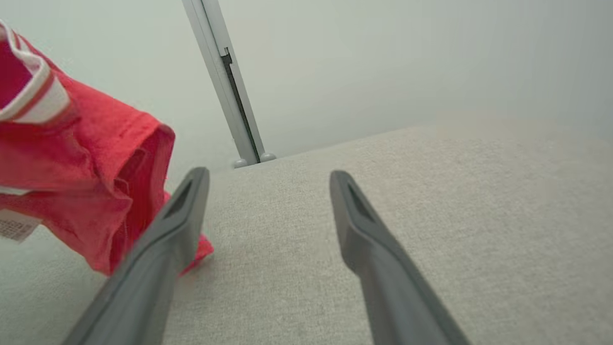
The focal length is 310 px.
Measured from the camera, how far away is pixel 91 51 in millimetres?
609

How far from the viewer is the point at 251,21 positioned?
61.0cm

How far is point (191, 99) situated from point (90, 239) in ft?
1.822

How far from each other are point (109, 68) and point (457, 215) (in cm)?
71.5

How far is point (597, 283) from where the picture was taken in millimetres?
203

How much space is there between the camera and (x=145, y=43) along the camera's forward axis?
61.2cm

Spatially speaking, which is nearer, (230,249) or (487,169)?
(230,249)

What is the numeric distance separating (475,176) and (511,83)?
52.3cm

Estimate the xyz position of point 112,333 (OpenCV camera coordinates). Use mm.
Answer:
(-36, 30, 54)

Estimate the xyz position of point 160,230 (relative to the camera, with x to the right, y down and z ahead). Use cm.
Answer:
(-3.8, 1.5, 7.8)

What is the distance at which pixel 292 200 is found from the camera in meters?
0.339

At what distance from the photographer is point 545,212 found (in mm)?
260

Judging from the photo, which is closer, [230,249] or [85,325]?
[85,325]

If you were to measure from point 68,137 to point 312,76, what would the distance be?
576mm

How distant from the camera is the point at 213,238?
12.11 inches

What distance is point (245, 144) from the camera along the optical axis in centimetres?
74.1

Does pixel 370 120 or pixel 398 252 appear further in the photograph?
pixel 370 120

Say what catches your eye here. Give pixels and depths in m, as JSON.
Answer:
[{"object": "red garment", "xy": [79, 183], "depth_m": 0.152}]
